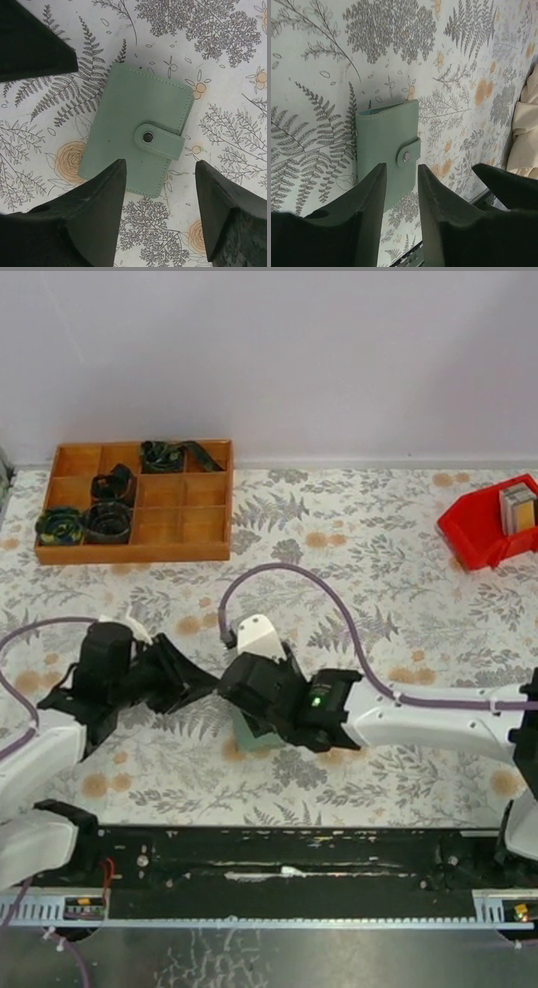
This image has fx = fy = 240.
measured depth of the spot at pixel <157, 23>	217 mm
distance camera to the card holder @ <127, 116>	208 mm
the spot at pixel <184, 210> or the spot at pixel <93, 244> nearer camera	the spot at pixel <93, 244>
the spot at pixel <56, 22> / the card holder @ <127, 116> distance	105 mm
